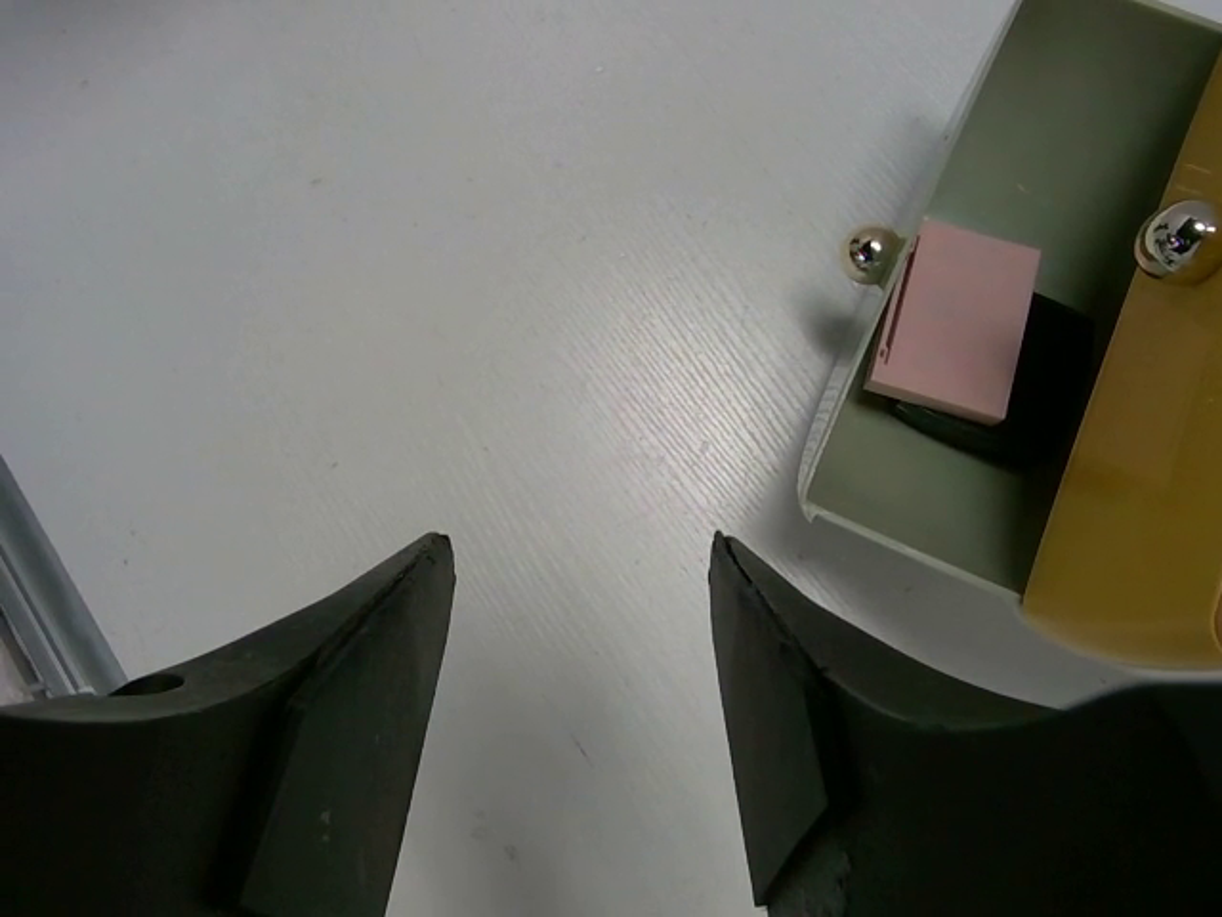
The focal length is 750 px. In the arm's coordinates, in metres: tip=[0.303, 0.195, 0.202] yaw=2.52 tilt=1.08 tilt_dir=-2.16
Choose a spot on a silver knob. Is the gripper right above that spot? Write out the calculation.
Silver knob: pixel (1184, 239)
Where the gripper would land: (619, 586)
Offset right in the picture ≈ 0.158 m
Offset up in the picture ≈ 0.089 m
Picture right, in the arm's axes = (cos(yaw), sin(yaw)) = (cos(2.52), sin(2.52)) = (-0.813, 0.582)
Picture up, in the arm's axes = (-sin(yaw), cos(yaw)) = (-0.582, -0.813)
Move = offset right × picture right + offset up × picture up = 0.158 × (-0.813, 0.582) + 0.089 × (-0.582, -0.813) = (-0.180, 0.020) m
Goal = tip + move = (0.303, 0.195) + (-0.180, 0.020) = (0.123, 0.215) m
Distance to move = √((-0.180)² + 0.020²) = 0.181 m
Lined up (within 0.02 m)? 0.181 ≥ 0.02, so no
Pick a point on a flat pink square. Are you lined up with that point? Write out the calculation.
Flat pink square: pixel (955, 316)
Where the gripper would land: (619, 586)
Offset right in the picture ≈ 0.131 m
Offset up in the picture ≈ 0.102 m
Picture right, in the arm's axes = (cos(yaw), sin(yaw)) = (cos(2.52), sin(2.52)) = (-0.813, 0.582)
Picture up, in the arm's axes = (-sin(yaw), cos(yaw)) = (-0.582, -0.813)
Move = offset right × picture right + offset up × picture up = 0.131 × (-0.813, 0.582) + 0.102 × (-0.582, -0.813) = (-0.166, -0.007) m
Goal = tip + move = (0.303, 0.195) + (-0.166, -0.007) = (0.137, 0.188) m
Distance to move = √((-0.166)² + (-0.007)²) = 0.166 m
Lined up (within 0.02 m)? 0.166 ≥ 0.02, so no
